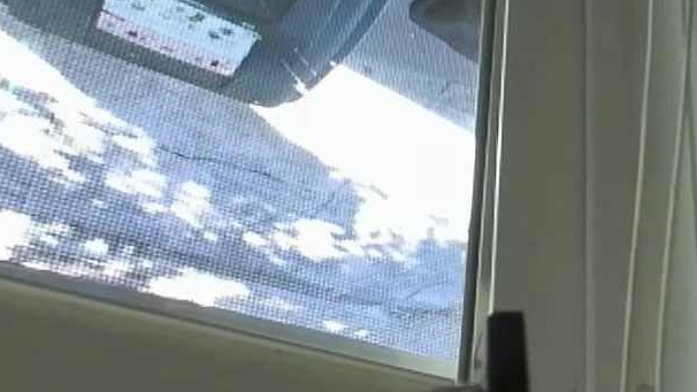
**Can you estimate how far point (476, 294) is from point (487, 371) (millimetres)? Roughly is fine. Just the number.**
141

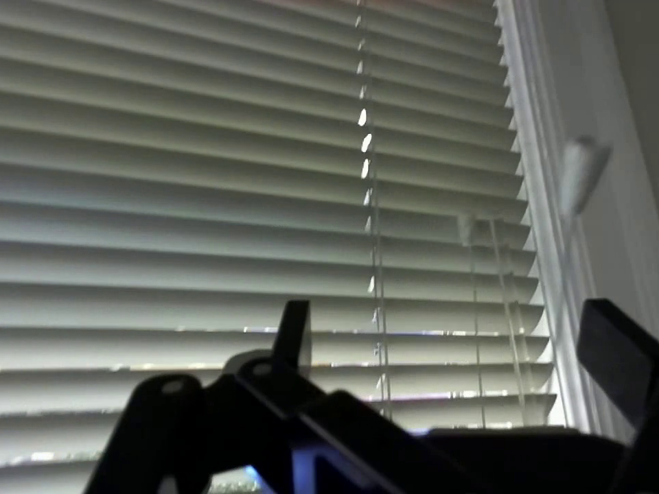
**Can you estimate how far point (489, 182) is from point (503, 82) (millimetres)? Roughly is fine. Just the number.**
99

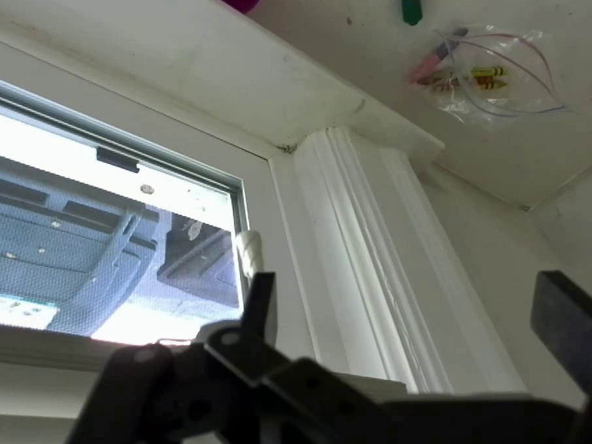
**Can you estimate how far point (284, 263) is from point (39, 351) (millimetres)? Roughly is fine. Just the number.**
202

